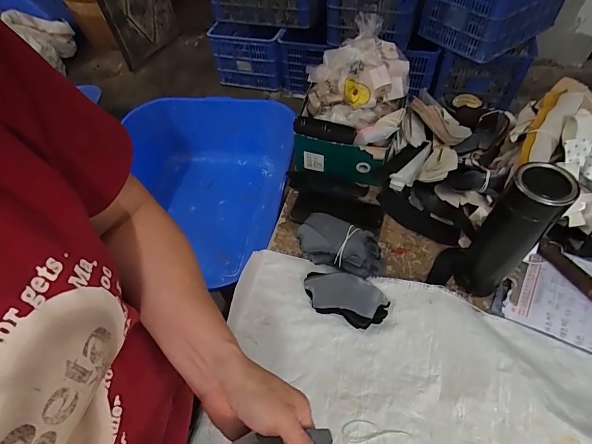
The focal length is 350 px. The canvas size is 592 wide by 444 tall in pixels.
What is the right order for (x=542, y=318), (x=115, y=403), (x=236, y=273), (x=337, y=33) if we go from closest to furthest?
(x=115, y=403) < (x=542, y=318) < (x=236, y=273) < (x=337, y=33)

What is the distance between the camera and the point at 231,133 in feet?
3.528

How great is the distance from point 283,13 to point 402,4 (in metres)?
0.578

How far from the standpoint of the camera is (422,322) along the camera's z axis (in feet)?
1.661

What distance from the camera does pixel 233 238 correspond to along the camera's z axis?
945 millimetres

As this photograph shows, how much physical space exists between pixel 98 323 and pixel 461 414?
0.443 meters

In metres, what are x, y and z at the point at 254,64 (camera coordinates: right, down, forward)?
(-0.226, -0.856, 1.903)

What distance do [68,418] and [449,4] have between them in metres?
2.073

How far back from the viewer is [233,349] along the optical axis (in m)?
0.299

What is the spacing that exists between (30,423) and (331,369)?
376mm

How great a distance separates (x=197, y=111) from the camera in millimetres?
1072

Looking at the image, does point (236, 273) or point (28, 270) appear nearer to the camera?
point (28, 270)

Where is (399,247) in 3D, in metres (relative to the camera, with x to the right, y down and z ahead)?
(0.178, 0.044, 0.602)

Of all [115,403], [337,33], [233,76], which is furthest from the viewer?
[233,76]

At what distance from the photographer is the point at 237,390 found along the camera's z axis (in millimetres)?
283

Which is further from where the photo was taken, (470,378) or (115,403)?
(470,378)

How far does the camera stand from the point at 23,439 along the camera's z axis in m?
0.167

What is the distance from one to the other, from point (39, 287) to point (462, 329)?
0.489 metres

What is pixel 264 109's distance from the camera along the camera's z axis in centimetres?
101.0

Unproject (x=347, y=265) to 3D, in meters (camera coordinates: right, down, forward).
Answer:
(0.082, 0.069, 0.555)

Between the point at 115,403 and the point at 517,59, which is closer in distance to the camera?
the point at 115,403

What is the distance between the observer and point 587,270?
536mm

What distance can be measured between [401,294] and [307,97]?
0.429 m
